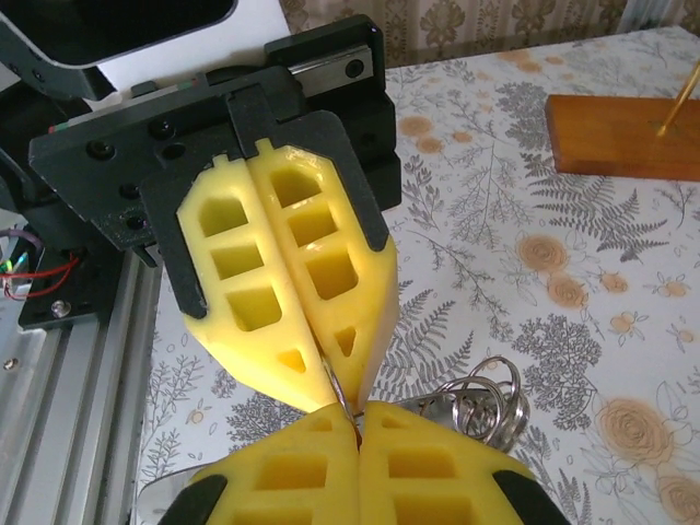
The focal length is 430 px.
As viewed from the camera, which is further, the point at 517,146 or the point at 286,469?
the point at 517,146

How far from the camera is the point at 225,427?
0.917ft

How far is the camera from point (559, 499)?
0.240m

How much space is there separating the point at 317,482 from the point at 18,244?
0.461m

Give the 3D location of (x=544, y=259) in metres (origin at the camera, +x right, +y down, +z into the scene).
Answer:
(0.157, -0.002, 0.351)

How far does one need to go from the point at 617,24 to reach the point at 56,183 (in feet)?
2.765

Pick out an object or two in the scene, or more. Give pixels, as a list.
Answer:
- keyring (341, 396)

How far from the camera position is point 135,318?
344mm

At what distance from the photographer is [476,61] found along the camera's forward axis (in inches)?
22.81

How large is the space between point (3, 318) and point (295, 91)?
14.63 inches

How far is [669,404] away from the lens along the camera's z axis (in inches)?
10.62

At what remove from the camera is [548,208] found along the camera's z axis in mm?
389

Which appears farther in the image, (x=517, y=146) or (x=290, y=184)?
(x=517, y=146)

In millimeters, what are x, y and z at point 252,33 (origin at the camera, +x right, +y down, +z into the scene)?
(-27, -61, 114)

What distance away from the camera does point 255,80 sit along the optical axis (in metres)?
0.113

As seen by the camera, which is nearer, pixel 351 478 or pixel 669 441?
pixel 351 478

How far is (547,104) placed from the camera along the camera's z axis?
48.1 cm

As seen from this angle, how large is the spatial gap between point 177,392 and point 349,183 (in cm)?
25.4
